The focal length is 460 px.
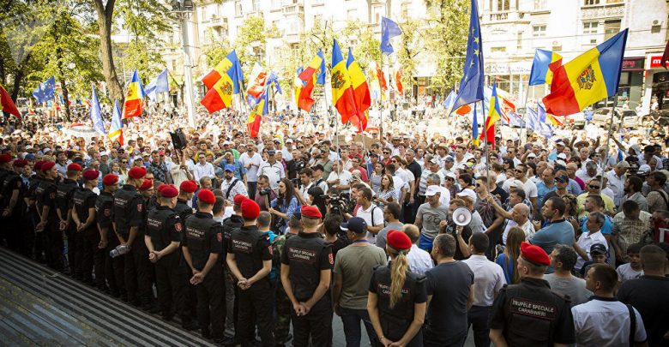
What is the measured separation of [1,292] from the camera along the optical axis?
654cm

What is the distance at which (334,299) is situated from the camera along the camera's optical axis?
199 inches

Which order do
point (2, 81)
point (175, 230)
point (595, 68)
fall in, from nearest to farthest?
point (175, 230) → point (595, 68) → point (2, 81)

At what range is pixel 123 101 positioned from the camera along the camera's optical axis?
20.9 meters

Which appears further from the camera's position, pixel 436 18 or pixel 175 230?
pixel 436 18

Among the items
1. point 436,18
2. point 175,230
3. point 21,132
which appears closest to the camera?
point 175,230

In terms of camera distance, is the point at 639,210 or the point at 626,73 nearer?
the point at 639,210

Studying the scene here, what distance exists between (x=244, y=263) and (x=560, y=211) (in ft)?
12.9

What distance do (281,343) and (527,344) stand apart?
2955 millimetres

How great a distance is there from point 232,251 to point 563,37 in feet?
145

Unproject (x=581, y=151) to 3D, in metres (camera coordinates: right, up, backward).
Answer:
(5.96, 0.54, -11.02)

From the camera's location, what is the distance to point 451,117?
3350cm

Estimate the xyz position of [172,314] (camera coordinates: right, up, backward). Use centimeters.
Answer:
(-229, -200, -645)

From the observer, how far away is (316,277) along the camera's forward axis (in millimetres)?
4863

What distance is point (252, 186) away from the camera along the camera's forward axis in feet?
40.1

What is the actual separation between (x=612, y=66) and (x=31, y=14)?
68.2 feet

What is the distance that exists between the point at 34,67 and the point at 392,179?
3081 centimetres

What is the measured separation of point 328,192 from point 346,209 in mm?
521

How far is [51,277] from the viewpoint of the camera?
7773 millimetres

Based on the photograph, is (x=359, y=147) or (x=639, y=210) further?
(x=359, y=147)

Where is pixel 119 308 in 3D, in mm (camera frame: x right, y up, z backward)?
(-3127, -1972, -6633)

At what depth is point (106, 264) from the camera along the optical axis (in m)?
7.17

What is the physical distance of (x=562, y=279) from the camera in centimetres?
442
